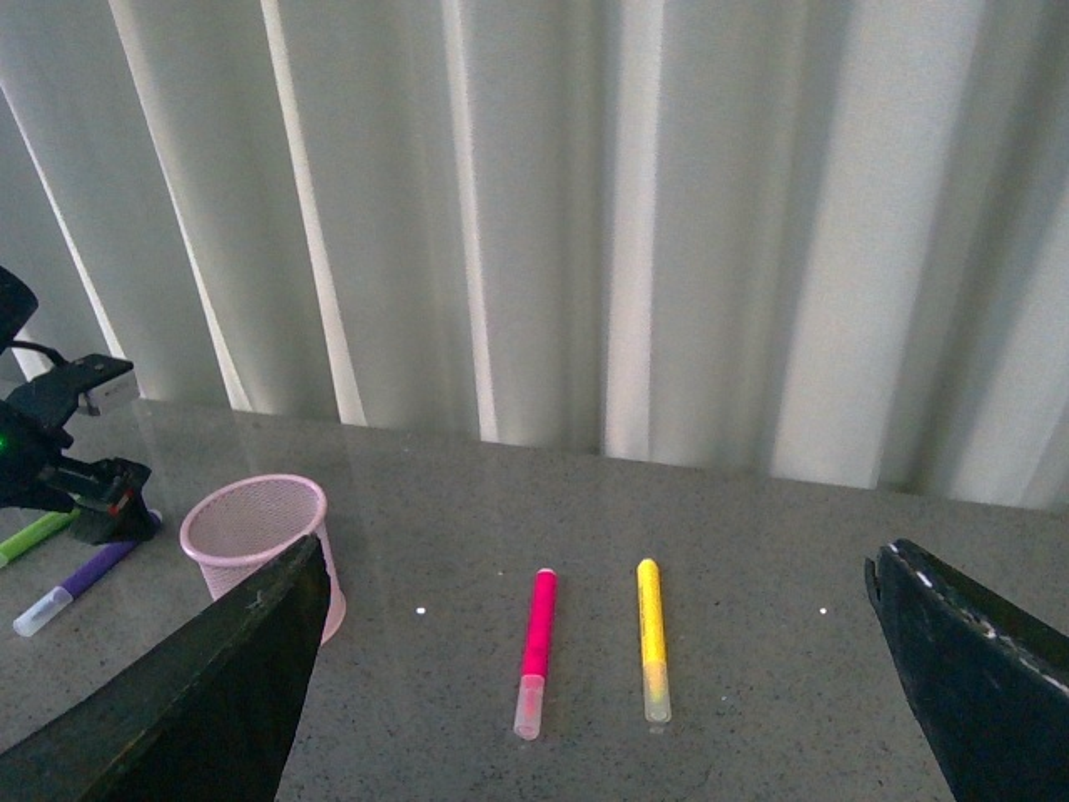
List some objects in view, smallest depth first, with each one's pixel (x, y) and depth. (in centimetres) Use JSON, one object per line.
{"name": "yellow marker", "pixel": [657, 709], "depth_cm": 40.9}
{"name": "pink marker", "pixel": [537, 649], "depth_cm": 44.2}
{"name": "pink cup", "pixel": [241, 527], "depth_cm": 47.4}
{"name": "white curtain", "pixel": [827, 241], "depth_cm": 53.2}
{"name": "purple marker", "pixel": [107, 557], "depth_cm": 54.7}
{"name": "green marker", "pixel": [50, 523], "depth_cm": 58.8}

